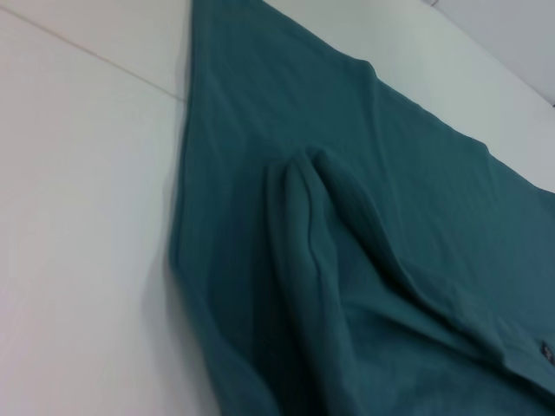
Question: what's the real distance point <139, 59> to point <539, 167>
Measure in centimetres. Round it.
Answer: 62

Question: How far back from the lens is point <539, 167> (centimetres)? Round it.
Answer: 74

Question: Depth to point <18, 160>, please. Measure in centimetres. Round it.
Answer: 22

Question: Guess how far point <411, 350> is from the lens. Measure in centimetres. Round it.
Answer: 31

Question: Who is nearer to the camera, point <331, 380> or point <186, 60>?
Answer: point <331, 380>

Question: Depth-wise, point <122, 336> or point <139, 59>: which comes first?
Answer: point <122, 336>

Question: Let me check the distance from point <186, 60> to point <18, 160>. Measure in centimetres. Round it.
Answer: 15

